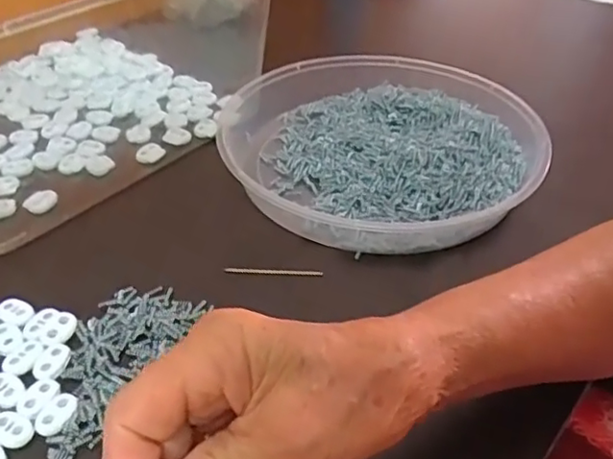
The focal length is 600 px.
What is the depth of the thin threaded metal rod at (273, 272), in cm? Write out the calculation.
Edges: (223, 270), (323, 274)
Actual size ≈ 6.3 cm
Apparent size = √((323 − 223)² + (274 − 270)²) = 100 px
Depth = focal length × actual size ÷ apparent size = 600 × 6.3 ÷ 100 = 37.8 cm
